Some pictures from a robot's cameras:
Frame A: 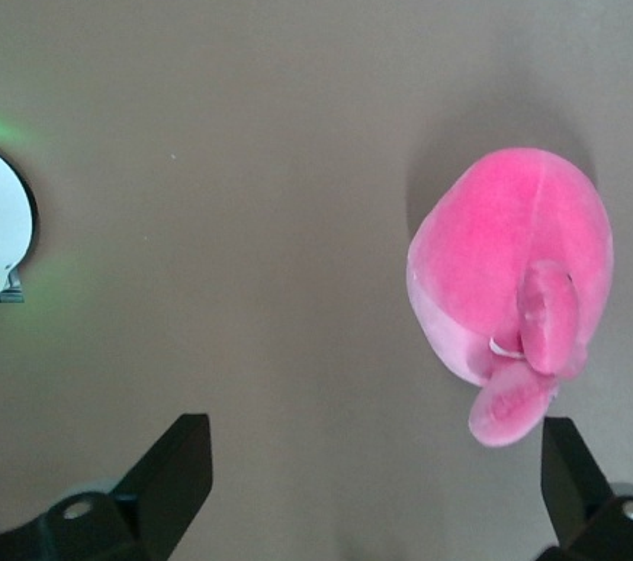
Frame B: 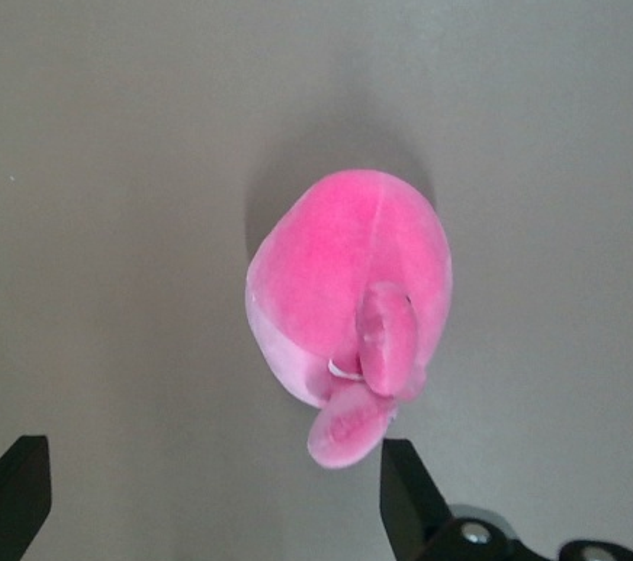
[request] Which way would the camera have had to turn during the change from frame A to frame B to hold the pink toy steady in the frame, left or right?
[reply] left
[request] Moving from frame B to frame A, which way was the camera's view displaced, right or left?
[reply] left
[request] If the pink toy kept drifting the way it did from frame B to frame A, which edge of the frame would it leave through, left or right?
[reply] right
